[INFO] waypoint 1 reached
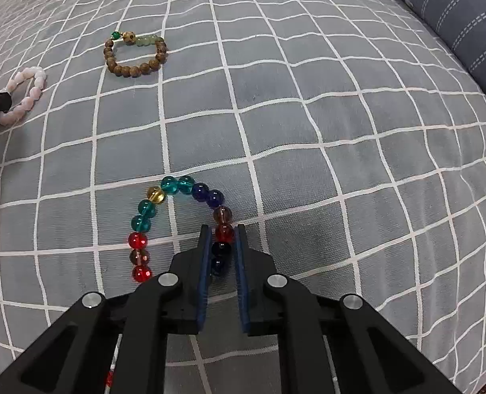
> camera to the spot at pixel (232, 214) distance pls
The z-distance from the camera to the spot at pixel (232, 214) is 0.134 m.
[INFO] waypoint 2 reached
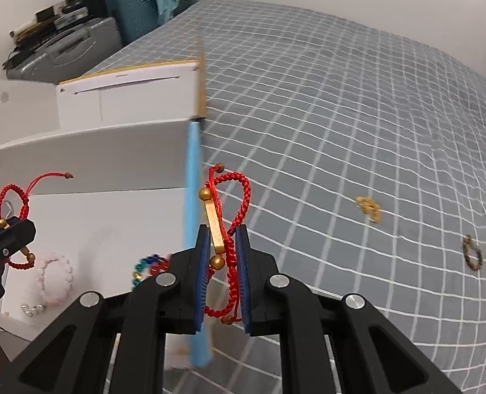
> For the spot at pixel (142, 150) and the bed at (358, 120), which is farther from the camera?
Of the spot at pixel (142, 150) and the bed at (358, 120), the one with the larger depth is the bed at (358, 120).
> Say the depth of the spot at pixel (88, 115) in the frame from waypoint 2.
The estimated depth of the spot at pixel (88, 115) in the frame from waypoint 2 from the camera is 0.427 m.
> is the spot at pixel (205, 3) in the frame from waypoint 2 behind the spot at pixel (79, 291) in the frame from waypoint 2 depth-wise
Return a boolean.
True
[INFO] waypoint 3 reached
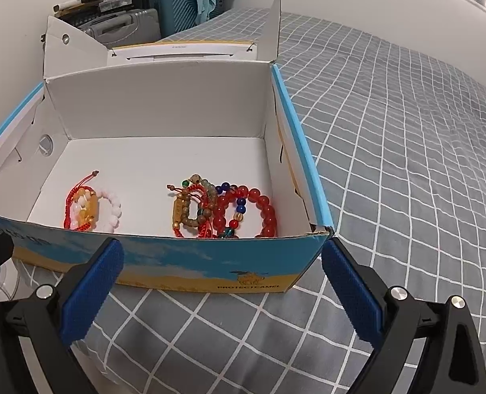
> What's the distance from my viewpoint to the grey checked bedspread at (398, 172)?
The grey checked bedspread at (398, 172) appears at a camera distance of 0.334 m.
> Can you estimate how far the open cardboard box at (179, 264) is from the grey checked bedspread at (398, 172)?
The segment joining the grey checked bedspread at (398, 172) and the open cardboard box at (179, 264) has a length of 0.349 m.
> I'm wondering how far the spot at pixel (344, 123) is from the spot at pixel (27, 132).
The spot at pixel (344, 123) lies at a distance from the spot at pixel (27, 132) of about 0.519 m.
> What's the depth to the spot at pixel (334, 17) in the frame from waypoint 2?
The estimated depth of the spot at pixel (334, 17) in the frame from waypoint 2 from the camera is 0.771 m.
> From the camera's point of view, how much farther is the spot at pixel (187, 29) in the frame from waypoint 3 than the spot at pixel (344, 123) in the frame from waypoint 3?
The depth of the spot at pixel (187, 29) in the frame from waypoint 3 exceeds that of the spot at pixel (344, 123) in the frame from waypoint 3 by 0.434 m.
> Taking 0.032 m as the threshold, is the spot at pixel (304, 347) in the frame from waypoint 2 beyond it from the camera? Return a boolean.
True
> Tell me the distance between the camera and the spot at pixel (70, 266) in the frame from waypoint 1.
The image puts the spot at pixel (70, 266) in the frame from waypoint 1 at a depth of 0.119 m.
